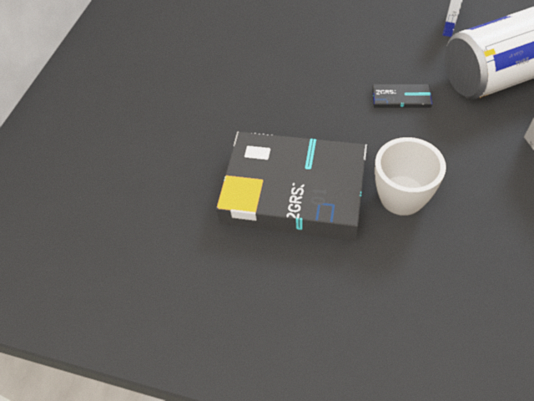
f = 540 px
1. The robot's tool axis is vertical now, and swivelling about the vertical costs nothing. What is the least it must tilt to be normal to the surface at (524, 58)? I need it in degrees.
60
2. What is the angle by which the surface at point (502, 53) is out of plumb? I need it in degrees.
51
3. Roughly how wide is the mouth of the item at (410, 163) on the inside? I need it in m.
0.049
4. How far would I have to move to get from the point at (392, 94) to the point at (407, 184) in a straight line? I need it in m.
0.111
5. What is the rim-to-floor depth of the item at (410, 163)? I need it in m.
0.041
